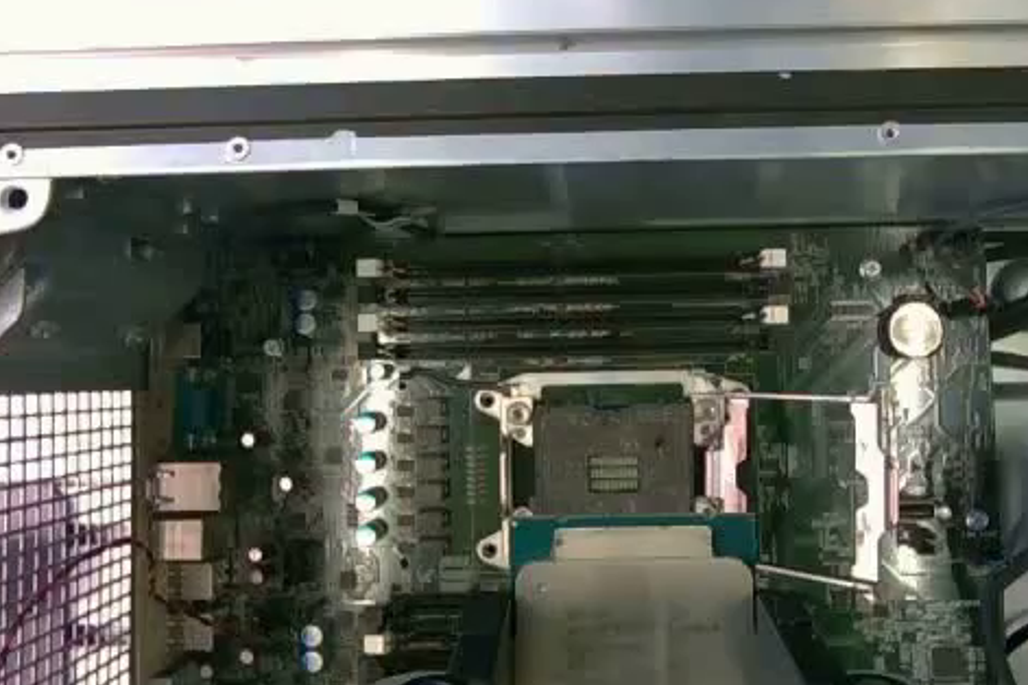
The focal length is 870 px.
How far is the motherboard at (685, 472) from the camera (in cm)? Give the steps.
Actual size ≈ 30.1 cm
Opposite edges: (155, 469), (991, 474)
Apparent size = √((991 − 155)² + (474 − 469)²) = 836 px
Distance from the camera = focal length × actual size ÷ apparent size = 870 × 30.1 ÷ 836 = 31.3 cm
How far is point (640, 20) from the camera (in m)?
0.363
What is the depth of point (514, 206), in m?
0.296
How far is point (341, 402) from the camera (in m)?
0.327
